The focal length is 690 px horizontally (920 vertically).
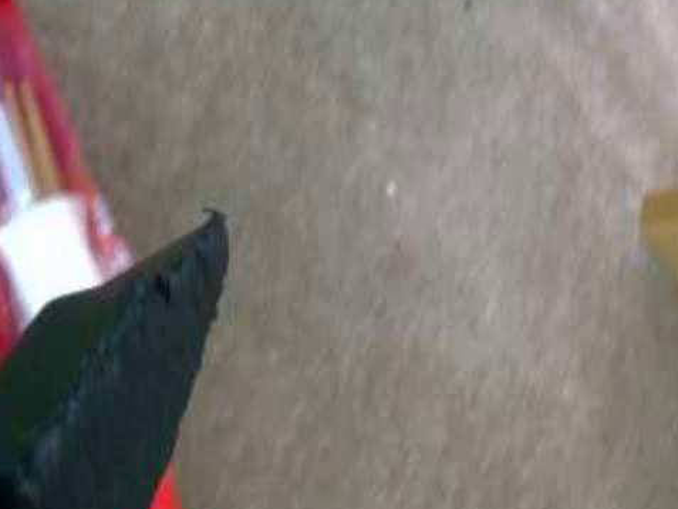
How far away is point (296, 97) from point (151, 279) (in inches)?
11.89

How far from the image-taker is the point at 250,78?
38.4 cm

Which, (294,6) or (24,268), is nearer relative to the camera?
(24,268)

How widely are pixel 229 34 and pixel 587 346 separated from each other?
0.313 metres

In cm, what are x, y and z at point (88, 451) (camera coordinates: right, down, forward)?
(-2.7, 1.6, 8.3)

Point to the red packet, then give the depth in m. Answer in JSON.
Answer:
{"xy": [7, 103], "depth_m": 0.307}

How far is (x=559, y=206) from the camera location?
0.510 m

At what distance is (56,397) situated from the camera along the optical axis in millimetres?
82

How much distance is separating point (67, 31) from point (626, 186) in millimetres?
429

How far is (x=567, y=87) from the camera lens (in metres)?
0.531

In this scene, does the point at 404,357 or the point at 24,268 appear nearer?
the point at 24,268

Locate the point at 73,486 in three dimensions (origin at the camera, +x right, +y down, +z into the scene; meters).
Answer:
(-0.028, 0.019, 0.081)

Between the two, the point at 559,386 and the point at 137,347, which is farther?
the point at 559,386

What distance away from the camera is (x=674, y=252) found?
569 millimetres

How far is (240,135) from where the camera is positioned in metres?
0.377

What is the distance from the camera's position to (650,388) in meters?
0.549

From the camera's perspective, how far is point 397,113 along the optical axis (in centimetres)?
43.4

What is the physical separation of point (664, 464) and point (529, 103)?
0.260 metres
